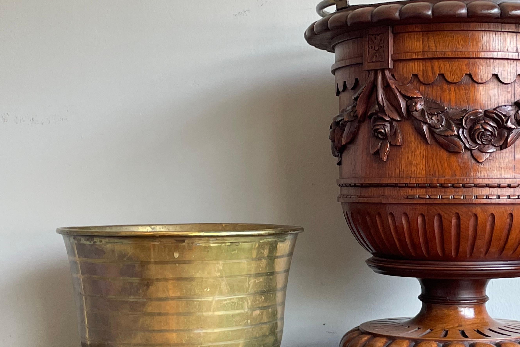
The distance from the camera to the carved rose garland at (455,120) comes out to 4.8 feet.
